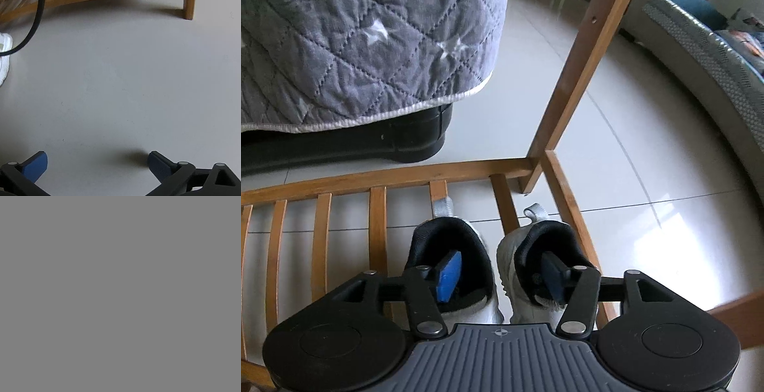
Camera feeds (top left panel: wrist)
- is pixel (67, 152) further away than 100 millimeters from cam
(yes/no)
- yes
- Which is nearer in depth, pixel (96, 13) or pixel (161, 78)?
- pixel (161, 78)
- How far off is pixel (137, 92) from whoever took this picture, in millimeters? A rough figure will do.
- about 190 millimeters
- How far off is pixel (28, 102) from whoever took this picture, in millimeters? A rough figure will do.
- about 217 millimeters
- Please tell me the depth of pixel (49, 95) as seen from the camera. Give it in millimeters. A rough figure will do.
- about 213 millimeters
